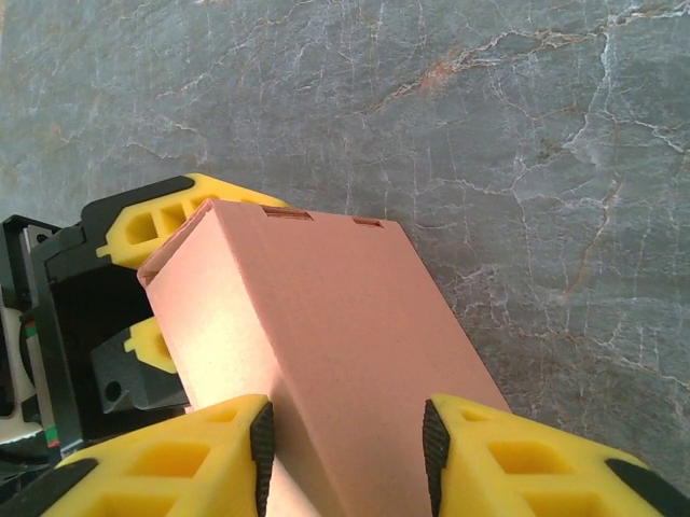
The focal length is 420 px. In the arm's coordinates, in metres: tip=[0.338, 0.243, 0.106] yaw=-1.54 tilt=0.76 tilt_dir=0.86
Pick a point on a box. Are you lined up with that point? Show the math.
Box: pixel (314, 324)
Where the gripper would land if it went straight down: (373, 402)
Offset right in the image ≈ -0.016 m
Offset up in the image ≈ 0.019 m
Image right, in the arm's axes = (cos(yaw), sin(yaw)) = (cos(-1.54), sin(-1.54)) = (0.031, -1.000)
Image up, in the arm's axes = (-sin(yaw), cos(yaw)) = (1.000, 0.031)
Move = offset right × image right + offset up × image up = -0.016 × (0.031, -1.000) + 0.019 × (1.000, 0.031) = (0.019, 0.017) m
Goal = tip + move = (0.338, 0.243) + (0.019, 0.017) = (0.357, 0.260) m
Length of the move = √(0.019² + 0.017²) = 0.025 m
Lined up (within 0.02 m)? 0.025 ≥ 0.02, so no
